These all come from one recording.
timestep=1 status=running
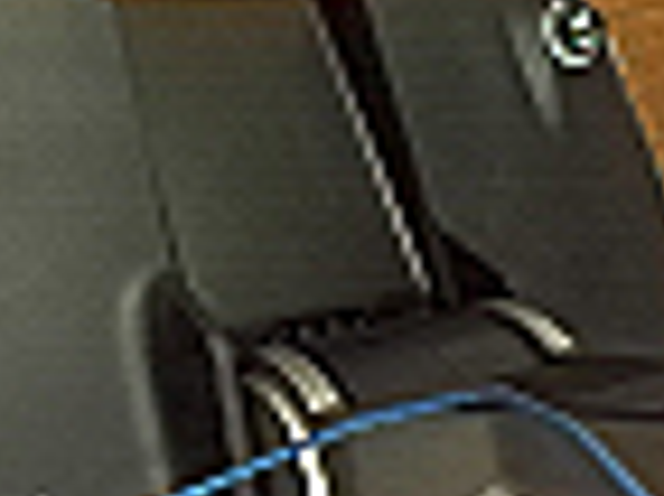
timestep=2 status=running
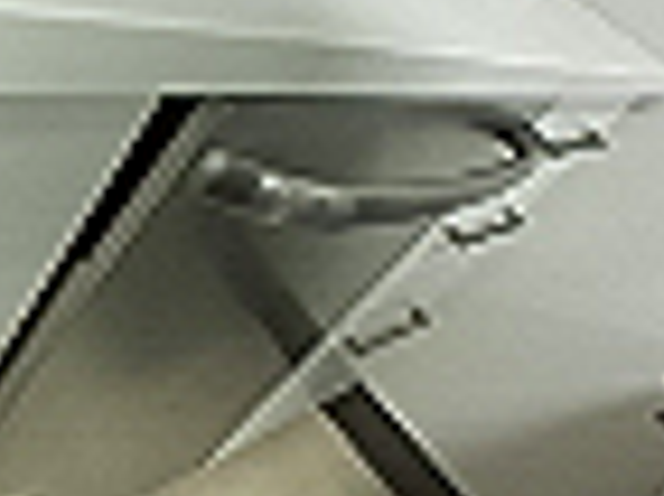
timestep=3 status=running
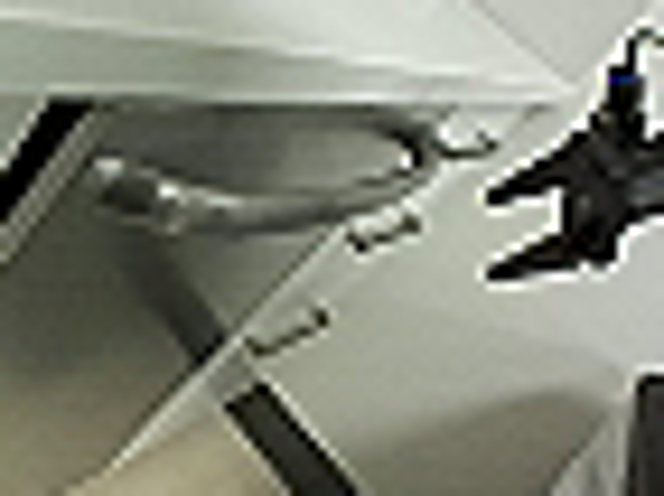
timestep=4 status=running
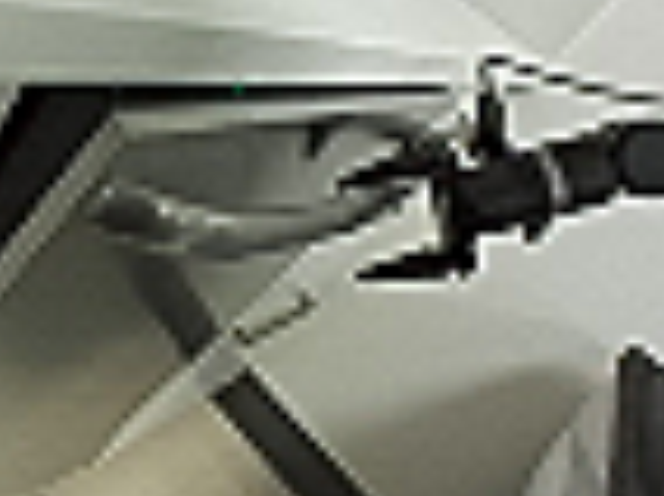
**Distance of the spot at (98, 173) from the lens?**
43.2 cm.

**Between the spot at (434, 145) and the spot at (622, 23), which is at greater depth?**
The spot at (622, 23).

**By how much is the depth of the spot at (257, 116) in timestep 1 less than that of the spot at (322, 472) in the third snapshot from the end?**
101.6 cm.

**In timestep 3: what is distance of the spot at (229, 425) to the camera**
166.8 cm.

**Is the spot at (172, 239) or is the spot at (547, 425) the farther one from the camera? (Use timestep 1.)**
The spot at (172, 239).

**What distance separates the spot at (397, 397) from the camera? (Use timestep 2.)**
163.8 cm.

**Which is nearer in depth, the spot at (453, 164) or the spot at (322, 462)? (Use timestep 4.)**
The spot at (453, 164).

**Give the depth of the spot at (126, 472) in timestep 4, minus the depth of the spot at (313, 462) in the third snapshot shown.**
-24.1 cm.

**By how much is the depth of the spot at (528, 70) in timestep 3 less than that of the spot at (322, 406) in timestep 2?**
54.3 cm.

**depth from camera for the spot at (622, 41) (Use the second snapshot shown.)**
125.4 cm.

